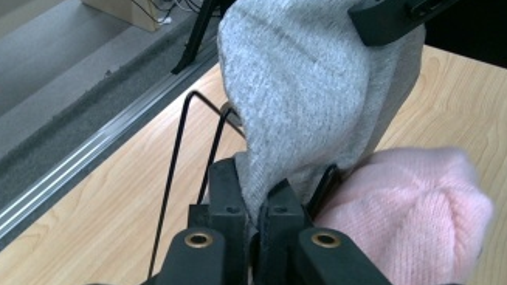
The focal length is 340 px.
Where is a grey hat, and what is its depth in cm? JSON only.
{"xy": [298, 81], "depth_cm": 9.9}
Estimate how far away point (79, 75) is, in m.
1.447
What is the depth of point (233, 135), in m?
0.404
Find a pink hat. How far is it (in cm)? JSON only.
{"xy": [414, 214], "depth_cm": 12.2}
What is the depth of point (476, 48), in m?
1.119
